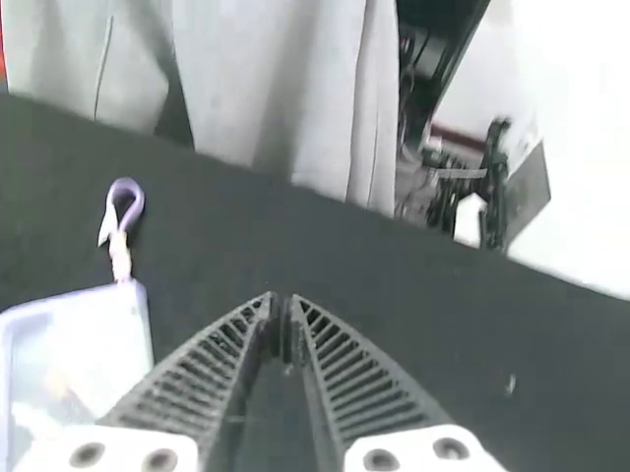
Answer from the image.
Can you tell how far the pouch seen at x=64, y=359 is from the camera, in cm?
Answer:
Approx. 38.6 cm
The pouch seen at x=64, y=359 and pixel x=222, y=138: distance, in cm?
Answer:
Approx. 32.5 cm
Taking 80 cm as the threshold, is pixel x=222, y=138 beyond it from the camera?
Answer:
No
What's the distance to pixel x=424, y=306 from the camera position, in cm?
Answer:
Approx. 47.6 cm
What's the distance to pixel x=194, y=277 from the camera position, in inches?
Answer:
Approx. 18.0 in
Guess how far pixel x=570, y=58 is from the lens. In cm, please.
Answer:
Approx. 119.5 cm
